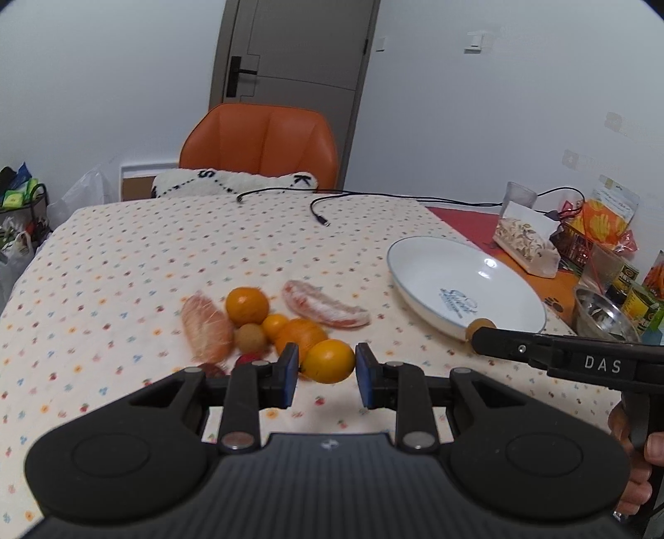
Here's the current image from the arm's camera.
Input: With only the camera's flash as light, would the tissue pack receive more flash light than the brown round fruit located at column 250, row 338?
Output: no
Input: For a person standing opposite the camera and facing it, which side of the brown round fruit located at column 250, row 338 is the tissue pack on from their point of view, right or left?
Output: left
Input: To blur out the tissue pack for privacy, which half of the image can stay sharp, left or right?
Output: left
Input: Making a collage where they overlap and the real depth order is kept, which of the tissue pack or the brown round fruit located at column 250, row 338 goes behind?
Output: the tissue pack
